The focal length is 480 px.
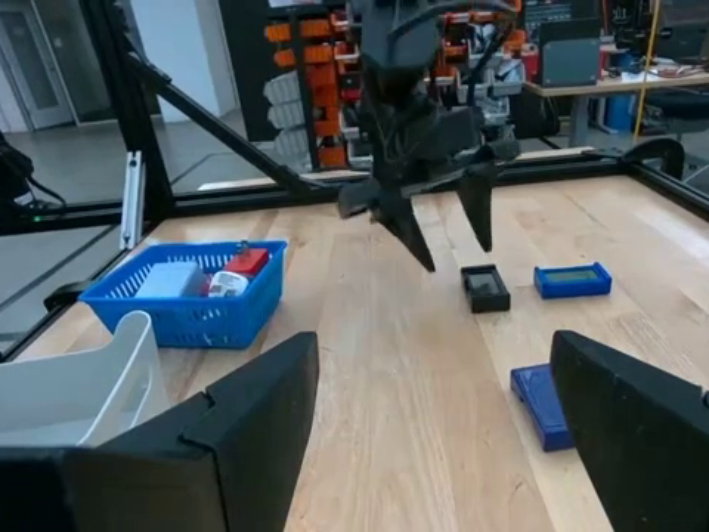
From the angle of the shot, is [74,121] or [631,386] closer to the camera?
[631,386]

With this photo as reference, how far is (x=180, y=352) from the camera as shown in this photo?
42.0 centimetres

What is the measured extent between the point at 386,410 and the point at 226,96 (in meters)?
5.40

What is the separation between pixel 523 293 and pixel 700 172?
10.044ft

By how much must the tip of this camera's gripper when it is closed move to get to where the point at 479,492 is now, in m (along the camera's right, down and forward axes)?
(0.050, 0.106, 0.148)

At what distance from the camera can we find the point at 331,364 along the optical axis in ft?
1.24

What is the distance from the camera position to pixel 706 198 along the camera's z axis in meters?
0.54

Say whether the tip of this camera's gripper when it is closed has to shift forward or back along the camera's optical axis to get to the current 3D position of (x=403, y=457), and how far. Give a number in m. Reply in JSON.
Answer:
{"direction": "forward", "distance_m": 0.178}

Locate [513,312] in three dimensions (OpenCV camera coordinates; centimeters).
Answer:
(13.9, 4.1, 40.7)

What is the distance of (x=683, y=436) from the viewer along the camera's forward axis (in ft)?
0.20

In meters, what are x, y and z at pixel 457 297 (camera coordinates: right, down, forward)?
(0.097, 0.030, 0.442)

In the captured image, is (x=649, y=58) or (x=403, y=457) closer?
(x=403, y=457)

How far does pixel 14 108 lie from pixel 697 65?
591.0 cm

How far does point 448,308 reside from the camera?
42.8 cm

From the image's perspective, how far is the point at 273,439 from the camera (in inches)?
3.07

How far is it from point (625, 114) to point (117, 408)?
399.5 cm

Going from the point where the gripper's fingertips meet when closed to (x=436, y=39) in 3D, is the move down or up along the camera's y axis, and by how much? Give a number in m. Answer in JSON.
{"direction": "up", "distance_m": 0.192}

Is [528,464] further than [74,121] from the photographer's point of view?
No

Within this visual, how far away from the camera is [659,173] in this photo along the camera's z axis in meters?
0.65

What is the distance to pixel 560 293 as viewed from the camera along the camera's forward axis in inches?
16.41

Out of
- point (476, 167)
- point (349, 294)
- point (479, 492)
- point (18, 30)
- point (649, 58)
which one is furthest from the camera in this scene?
point (18, 30)

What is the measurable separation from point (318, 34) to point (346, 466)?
8.267 feet

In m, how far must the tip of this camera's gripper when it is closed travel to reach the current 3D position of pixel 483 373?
0.26

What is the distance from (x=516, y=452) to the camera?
27.5 cm

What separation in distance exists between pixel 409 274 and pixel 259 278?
0.535ft

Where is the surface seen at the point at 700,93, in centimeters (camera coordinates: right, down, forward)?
(193.6, -96.3, 250.9)

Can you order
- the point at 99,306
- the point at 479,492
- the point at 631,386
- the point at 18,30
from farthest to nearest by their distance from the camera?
1. the point at 18,30
2. the point at 99,306
3. the point at 479,492
4. the point at 631,386
